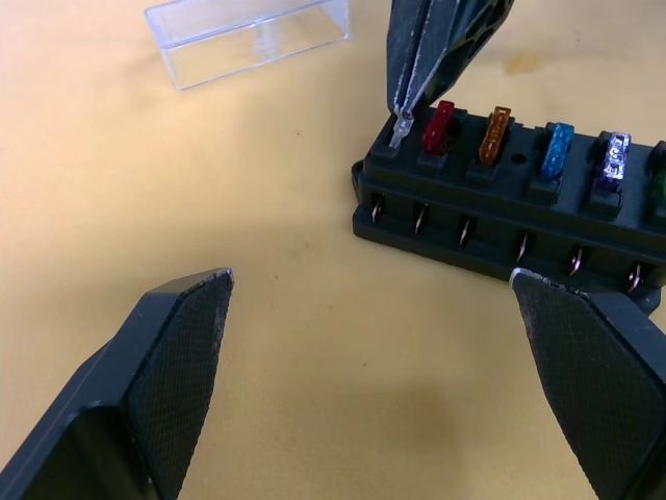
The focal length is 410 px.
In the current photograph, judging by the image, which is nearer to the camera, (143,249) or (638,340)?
(638,340)

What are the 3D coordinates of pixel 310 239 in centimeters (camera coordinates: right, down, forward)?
(-0.9, -0.4, 15.7)

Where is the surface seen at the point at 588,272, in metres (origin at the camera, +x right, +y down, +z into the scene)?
(0.083, 0.008, 0.133)

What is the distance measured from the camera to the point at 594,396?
7.2 cm

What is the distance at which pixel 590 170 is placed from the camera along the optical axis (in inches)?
5.09

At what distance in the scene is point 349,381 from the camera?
123mm

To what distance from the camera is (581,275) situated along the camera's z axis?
13.3cm

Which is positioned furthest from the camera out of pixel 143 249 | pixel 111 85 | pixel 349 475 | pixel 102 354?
pixel 111 85

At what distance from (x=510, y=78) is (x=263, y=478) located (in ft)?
0.642

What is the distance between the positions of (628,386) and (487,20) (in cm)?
10.8

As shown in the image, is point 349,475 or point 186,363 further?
point 349,475

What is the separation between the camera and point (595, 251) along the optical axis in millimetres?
125

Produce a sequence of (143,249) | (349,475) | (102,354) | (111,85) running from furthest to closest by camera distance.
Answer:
(111,85), (143,249), (349,475), (102,354)

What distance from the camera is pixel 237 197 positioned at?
171mm

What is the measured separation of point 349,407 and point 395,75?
0.100 metres

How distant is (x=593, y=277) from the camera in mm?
133

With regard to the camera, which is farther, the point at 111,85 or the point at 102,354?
the point at 111,85

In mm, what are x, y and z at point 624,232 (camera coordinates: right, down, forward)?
(85, -5, 119)

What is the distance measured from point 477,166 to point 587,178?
3.5 centimetres

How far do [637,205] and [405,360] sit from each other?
0.083 m

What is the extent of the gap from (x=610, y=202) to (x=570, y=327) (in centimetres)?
6.0

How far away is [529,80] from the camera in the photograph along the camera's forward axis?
0.192 meters

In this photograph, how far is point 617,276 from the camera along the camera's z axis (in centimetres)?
13.1
